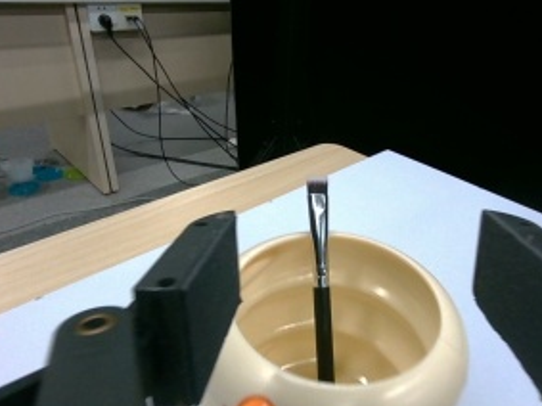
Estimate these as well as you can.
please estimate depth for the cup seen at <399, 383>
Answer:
I'd estimate 0.12 meters.
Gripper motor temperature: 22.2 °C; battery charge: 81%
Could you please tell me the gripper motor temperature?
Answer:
The gripper motor temperature is 22.2 °C.
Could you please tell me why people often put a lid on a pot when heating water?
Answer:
A lid keeps the heat in, so the water boils sooner.
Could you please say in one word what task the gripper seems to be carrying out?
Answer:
Grasping
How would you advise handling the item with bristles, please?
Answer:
Grip it gently by its handle and avoid pressing on the bristles.
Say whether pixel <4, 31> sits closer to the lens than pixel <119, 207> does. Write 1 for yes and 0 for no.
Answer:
1
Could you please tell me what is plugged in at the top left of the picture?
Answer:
It is a black plug with a cable, in a white power socket.
